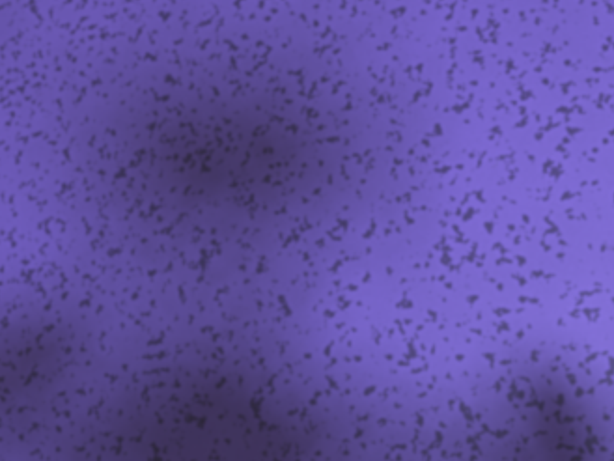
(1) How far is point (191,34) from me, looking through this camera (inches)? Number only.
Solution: 9.8
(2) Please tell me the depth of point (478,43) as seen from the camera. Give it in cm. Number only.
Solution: 20.8
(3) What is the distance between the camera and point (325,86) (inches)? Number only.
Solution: 8.8
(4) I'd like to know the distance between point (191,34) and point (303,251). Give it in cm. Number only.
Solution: 8.7
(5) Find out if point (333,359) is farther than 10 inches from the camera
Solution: No.
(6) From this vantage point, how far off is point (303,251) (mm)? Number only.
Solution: 212
